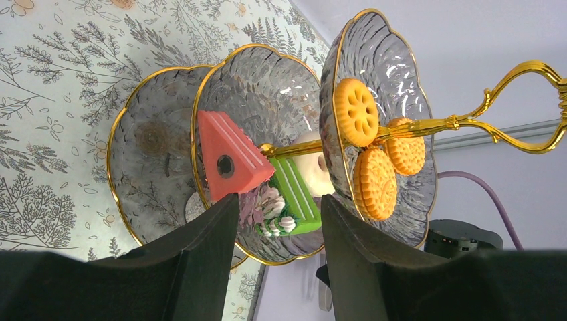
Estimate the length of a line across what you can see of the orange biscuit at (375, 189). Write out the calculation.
True size ≈ 4.6 cm
Endpoints: (375, 148), (375, 219)
Apparent size = 219 − 148 = 71 px
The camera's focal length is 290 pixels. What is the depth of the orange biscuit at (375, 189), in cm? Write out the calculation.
Distance = focal length × true size / apparent size = 290 × 4.6 / 71 = 18.8 cm
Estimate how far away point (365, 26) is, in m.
0.18
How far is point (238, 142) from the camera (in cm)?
22.3
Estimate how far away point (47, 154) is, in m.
0.25
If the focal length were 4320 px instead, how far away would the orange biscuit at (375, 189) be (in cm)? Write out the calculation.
Distance = focal length × true size / apparent size = 4320 × 4.6 / 71 = 279.9 cm
